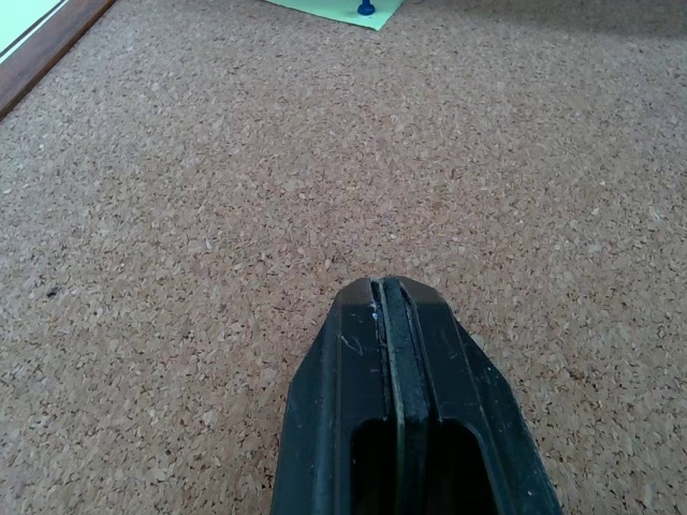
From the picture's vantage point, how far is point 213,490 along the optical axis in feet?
0.282

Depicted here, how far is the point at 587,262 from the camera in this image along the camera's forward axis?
4.58 inches

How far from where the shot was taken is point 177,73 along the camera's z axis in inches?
6.35

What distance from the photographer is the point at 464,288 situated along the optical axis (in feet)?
0.368

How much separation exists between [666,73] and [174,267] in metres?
0.194

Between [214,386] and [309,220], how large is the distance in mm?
52

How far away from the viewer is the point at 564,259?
0.385ft

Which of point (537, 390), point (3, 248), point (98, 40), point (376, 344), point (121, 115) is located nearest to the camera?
point (376, 344)

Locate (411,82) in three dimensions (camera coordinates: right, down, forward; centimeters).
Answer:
(2.6, -6.6, 15.7)

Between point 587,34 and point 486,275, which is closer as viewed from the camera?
point 486,275

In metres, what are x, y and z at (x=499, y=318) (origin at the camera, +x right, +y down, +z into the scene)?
(0.040, 0.015, 0.108)

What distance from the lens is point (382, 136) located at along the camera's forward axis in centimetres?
14.1

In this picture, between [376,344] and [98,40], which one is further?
[98,40]

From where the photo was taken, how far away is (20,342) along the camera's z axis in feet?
0.342

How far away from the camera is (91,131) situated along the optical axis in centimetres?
14.5

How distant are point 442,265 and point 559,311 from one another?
0.105ft

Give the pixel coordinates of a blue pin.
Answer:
[367,8]

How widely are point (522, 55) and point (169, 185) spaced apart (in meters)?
0.144
